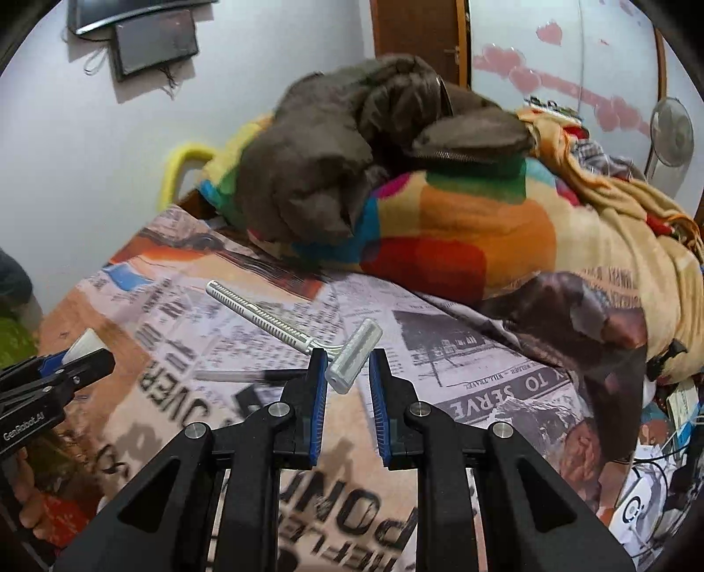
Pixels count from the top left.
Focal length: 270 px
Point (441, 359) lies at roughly 24.1 cm from the camera.
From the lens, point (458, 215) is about 30.9 cm away.
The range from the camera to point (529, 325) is 26.7 cm.
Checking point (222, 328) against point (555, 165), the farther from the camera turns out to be point (555, 165).
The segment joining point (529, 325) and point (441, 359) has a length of 13.3 cm.
